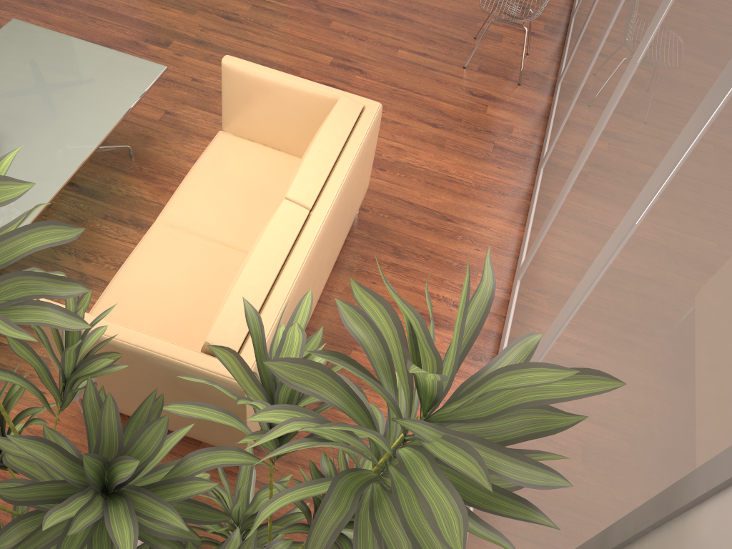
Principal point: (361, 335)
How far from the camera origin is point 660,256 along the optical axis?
5.05 ft

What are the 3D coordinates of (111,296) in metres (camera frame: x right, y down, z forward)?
(-1.11, -0.17, 2.79)

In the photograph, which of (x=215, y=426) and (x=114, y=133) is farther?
(x=114, y=133)

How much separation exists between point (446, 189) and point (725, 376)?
320 cm

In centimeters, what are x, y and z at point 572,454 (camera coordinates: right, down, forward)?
(57, 32, 169)

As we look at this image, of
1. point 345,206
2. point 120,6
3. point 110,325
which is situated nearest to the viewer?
point 110,325

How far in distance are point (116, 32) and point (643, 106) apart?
3.89m

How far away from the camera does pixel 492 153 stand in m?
4.36

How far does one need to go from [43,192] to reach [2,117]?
1.90ft

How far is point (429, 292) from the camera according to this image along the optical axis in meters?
3.60

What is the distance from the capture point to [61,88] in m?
3.29

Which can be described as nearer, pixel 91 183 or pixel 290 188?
pixel 290 188

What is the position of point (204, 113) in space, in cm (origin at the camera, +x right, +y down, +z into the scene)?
(-104, -148, 419)

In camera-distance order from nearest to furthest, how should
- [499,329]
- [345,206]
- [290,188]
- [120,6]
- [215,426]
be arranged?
[215,426]
[290,188]
[345,206]
[499,329]
[120,6]

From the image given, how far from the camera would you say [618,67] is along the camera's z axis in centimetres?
278

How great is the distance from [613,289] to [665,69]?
2.62 feet

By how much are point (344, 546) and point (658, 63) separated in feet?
6.18

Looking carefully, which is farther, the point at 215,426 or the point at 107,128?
the point at 107,128

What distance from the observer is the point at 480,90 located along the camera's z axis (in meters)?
4.75

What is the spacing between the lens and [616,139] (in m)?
2.38

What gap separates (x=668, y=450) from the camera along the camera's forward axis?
1.18 meters

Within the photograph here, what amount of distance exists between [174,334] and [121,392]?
336 mm

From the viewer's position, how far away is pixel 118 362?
7.73 feet
